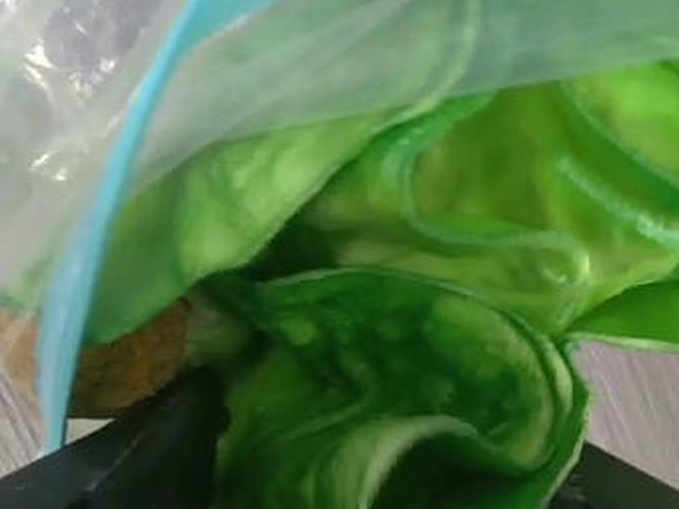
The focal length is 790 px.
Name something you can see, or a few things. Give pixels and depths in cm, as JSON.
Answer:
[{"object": "green leafy toy lettuce", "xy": [409, 395], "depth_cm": 10.0}]

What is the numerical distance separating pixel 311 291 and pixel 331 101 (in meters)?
0.028

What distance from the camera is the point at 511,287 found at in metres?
0.092

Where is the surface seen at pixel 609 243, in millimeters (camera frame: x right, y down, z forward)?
(31, -1, 89)

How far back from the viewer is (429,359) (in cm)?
9.6

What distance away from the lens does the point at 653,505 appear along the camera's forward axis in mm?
80

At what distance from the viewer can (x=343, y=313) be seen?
0.101m

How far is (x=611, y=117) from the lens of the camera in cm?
8.7

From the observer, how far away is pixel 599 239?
0.089 metres

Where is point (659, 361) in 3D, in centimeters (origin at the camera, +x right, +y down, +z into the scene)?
(19.2, 6.4, 46.4)

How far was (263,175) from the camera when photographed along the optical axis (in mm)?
87

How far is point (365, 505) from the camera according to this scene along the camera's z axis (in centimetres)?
8.6
